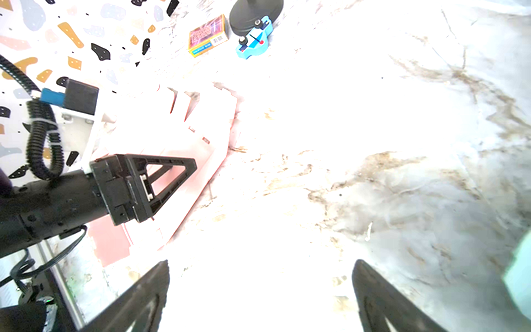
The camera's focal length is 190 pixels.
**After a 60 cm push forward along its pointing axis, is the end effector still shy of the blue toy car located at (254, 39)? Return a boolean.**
false

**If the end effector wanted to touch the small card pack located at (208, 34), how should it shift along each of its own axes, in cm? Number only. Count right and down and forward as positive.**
-10.4, -13.7, 39.8

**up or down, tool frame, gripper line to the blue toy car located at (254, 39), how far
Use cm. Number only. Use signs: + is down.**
-12.4

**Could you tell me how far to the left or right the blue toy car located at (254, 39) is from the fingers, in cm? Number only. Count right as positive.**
-0.6

